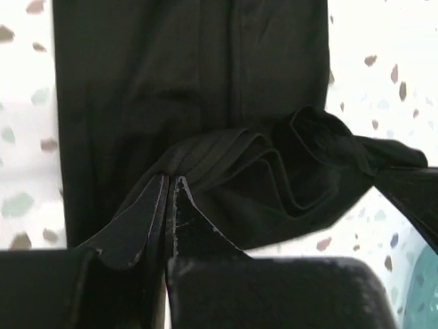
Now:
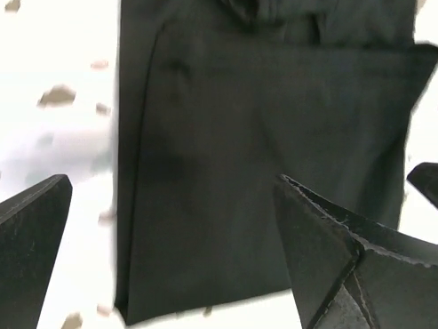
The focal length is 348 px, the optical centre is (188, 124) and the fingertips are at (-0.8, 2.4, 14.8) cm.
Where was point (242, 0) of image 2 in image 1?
out of view
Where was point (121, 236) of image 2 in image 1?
[64, 162]
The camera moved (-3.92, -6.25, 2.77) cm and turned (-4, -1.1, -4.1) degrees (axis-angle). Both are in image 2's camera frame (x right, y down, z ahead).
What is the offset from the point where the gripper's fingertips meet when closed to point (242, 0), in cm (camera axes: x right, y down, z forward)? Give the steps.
In image 1: out of view, so can't triangulate
Depth by eye ≈ 19.8 cm
Right of the camera = (x - centre x) × depth / focal length = (242 - 188) × 19.8 / 348 = 3.1 cm
Down from the camera = (y - centre y) × depth / focal length = (0 - 124) × 19.8 / 348 = -7.1 cm
From the fingertips = (right, down, depth) - fingertips = (3.1, -7.1, 19.8) - (-0.8, 2.4, 14.8) = (3.9, -9.5, 5.0) cm
Between the fingers? no
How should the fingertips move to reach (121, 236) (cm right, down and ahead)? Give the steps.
In image 1: (64, 162)
Lens distortion: small
With the camera's turn undone = (64, 162) rotated by (4, 1.1, 4.1) degrees = (70, 129)
Disparity in y = 129 - 236 = -107 px
Pixels from centre = 129 - 124 = 5 px
Depth = (focal length × move down - pixels from centre × move ahead) / disparity = (348 × (-6.25) - 5 × 2.77) / (-107) = (-2175 - 13.85) / (-107) = -2188.85 / (-107) = 20.5 cm
Right of the camera = (x - centre x) × depth / focal length = (121 - 188) × 20.5 / 348 = -3.9 cm
Down from the camera = (y - centre y) × depth / focal length = (236 - 124) × 20.5 / 348 = 6.6 cm
From the fingertips = (right, down, depth) - fingertips = (-3.9, 6.6, 20.5) - (-0.8, 2.4, 14.8) = (-3.1, 4.2, 5.7) cm
Between the fingers? no
